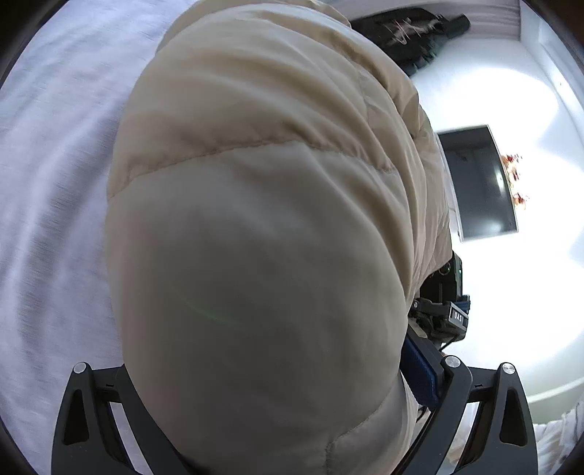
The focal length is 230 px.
how far is it the spot at (417, 341) to the spot at (458, 376)
(in meters) 0.027 metres
Does the camera see the spot at (477, 351) at a greater distance than the spot at (446, 375)? yes
How far away does the spot at (433, 374) sit from the point where this was shot (meters)? 0.061 metres
